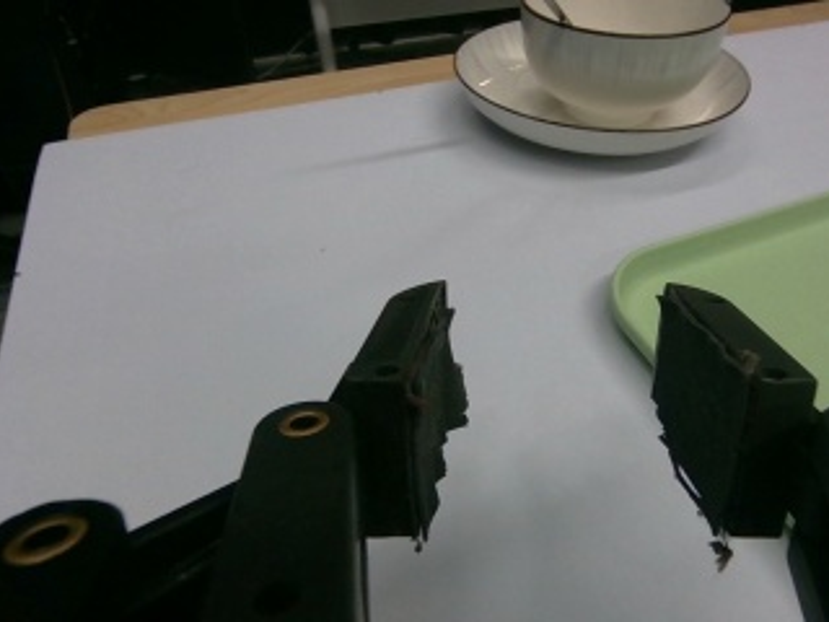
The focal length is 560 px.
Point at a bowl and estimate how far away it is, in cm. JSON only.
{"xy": [617, 58], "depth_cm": 27.9}
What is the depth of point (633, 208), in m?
0.289
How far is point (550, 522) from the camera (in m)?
0.168
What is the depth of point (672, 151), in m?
0.333
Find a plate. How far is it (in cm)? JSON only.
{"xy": [542, 128], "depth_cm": 29.4}
